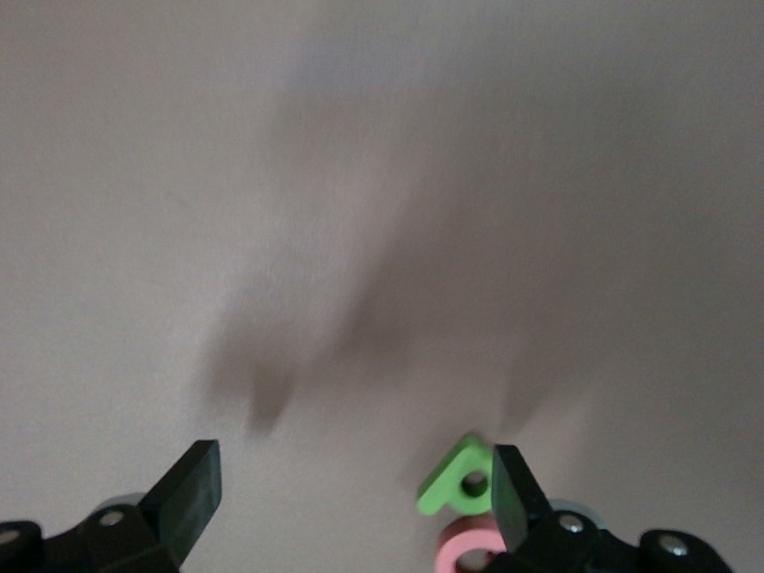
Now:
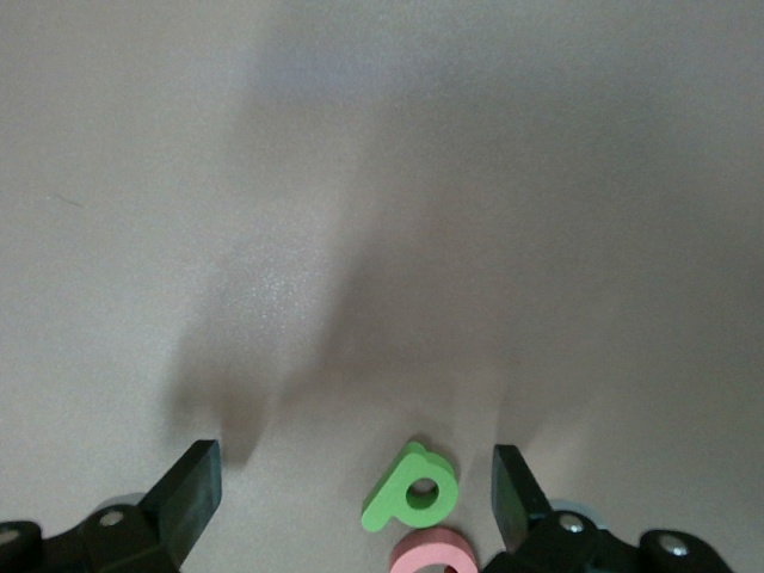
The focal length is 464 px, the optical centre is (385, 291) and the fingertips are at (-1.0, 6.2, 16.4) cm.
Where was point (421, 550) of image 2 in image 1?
[468, 535]
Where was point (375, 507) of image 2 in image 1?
[431, 494]
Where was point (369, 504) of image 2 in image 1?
[425, 491]
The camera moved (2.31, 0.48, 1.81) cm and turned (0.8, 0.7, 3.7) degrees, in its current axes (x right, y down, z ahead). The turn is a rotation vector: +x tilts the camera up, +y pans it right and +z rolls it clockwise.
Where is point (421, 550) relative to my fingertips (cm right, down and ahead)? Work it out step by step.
Same point in image 1: (468, 535)
Lens distortion: small
Without the rotation = (468, 535) rotated by (-0.8, -0.7, -3.7) degrees = (479, 537)
Parallax in x = 479 - 421 = 58 px
Pixels from centre = 479 - 385 = 94 px
Depth = (focal length * move right - pixels from centre * move ahead) / parallax = (464 * 2.31 - 94 * 1.81) / 58 = (1071.84 - 170.14) / 58 = 901.7 / 58 = 15.5 cm
Right of the camera = (x - centre x) * depth / focal length = (421 - 385) * 15.5 / 464 = 1.2 cm
Down from the camera = (y - centre y) * depth / focal length = (550 - 291) * 15.5 / 464 = 8.7 cm
From the fingertips = (right, down, depth) - fingertips = (1.2, 8.7, 15.5) - (-1.0, 6.2, 16.4) = (2.2, 2.5, -0.9) cm
Between the fingers? no
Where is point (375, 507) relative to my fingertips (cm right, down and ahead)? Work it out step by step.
Same point in image 1: (431, 494)
Lens distortion: small
Without the rotation = (431, 494) rotated by (-0.8, -0.7, -3.7) degrees = (439, 498)
Parallax in x = 439 - 375 = 64 px
Pixels from centre = 439 - 385 = 54 px
Depth = (focal length * move right - pixels from centre * move ahead) / parallax = (464 * 2.31 - 54 * 1.81) / 64 = (1071.84 - 97.74) / 64 = 974.1 / 64 = 15.2 cm
Right of the camera = (x - centre x) * depth / focal length = (375 - 385) * 15.2 / 464 = -0.3 cm
Down from the camera = (y - centre y) * depth / focal length = (507 - 291) * 15.2 / 464 = 7.1 cm
From the fingertips = (right, down, depth) - fingertips = (-0.3, 7.1, 15.2) - (-1.0, 6.2, 16.4) = (0.7, 0.9, -1.2) cm
Between the fingers? yes
